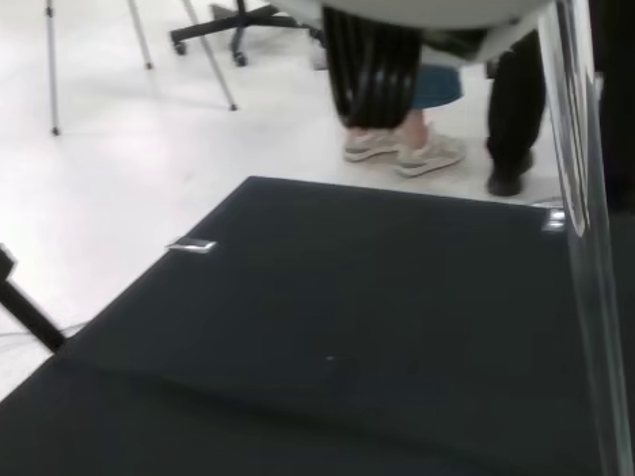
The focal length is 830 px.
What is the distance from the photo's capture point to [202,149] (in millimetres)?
2787

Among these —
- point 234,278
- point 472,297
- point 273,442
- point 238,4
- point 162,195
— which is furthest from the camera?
point 238,4

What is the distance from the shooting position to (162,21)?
4.01 metres

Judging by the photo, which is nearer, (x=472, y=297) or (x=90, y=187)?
(x=472, y=297)

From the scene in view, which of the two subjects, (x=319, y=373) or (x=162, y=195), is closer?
(x=319, y=373)

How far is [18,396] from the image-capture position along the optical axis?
0.65 meters

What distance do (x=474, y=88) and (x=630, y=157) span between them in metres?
1.06

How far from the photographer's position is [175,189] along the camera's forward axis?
257.4cm

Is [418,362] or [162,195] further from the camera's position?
[162,195]

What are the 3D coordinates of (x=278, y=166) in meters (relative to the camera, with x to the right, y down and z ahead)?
(-0.122, -0.227, 2.623)

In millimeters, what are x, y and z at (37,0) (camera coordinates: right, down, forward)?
(-1519, -1290, 4639)

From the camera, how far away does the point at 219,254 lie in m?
0.80

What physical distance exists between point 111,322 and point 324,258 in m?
0.20

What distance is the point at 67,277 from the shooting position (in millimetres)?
2225

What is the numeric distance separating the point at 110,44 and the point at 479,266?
134.55 inches

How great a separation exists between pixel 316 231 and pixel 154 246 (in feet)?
5.10

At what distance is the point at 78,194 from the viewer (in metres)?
2.62

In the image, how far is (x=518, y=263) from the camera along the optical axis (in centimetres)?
72.8

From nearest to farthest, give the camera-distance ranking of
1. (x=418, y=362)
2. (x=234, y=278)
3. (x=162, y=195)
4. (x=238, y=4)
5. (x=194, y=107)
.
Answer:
(x=418, y=362), (x=234, y=278), (x=162, y=195), (x=194, y=107), (x=238, y=4)

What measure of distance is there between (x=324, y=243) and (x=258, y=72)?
264.6cm

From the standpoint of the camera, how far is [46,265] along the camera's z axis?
90.19 inches

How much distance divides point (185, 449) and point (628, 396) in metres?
0.31

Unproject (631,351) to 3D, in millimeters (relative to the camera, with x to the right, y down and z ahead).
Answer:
(234, 85, 613)
